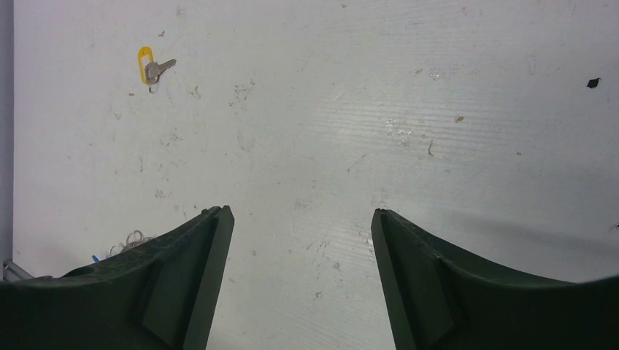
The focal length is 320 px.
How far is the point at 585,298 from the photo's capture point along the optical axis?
0.139ft

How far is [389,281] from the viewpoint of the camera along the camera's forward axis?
0.128 m

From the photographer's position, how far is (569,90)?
0.189 m

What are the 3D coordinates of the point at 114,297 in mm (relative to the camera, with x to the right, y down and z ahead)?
(-38, 24, 61)

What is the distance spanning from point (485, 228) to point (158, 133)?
360 millimetres

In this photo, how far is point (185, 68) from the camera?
360 mm

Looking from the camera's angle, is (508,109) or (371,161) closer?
(508,109)

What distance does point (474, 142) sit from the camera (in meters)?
0.216

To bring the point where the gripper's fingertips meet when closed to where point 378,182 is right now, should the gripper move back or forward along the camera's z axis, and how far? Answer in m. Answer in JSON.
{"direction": "forward", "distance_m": 0.101}

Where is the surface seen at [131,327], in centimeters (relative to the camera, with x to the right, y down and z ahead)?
(-3.8, 3.3, 6.7)

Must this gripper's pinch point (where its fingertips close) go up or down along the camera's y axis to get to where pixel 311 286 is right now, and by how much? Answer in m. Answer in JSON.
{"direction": "down", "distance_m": 0.082}

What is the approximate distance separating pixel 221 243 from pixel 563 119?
8.30 inches

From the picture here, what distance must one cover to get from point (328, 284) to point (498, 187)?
15.5 cm

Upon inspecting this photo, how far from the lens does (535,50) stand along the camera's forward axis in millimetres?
197

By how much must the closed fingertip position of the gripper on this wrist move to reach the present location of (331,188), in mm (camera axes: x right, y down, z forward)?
(23, -6, 122)

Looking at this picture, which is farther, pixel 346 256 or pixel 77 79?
pixel 77 79

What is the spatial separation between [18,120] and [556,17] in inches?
32.27

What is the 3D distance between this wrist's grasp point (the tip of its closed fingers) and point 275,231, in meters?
0.160

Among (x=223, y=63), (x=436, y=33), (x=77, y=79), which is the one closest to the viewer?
(x=436, y=33)

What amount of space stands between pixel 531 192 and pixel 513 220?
0.021 metres

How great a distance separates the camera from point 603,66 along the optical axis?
18.2 centimetres

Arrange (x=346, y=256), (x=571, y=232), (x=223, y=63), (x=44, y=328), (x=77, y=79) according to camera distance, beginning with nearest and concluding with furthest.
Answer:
(x=44, y=328) < (x=571, y=232) < (x=346, y=256) < (x=223, y=63) < (x=77, y=79)

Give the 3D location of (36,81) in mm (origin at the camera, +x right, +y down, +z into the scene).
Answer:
(-482, -166, 557)

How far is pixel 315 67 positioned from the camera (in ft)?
0.904

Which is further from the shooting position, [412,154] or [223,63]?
[223,63]

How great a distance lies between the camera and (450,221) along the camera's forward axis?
0.739ft

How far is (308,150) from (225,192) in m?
0.109
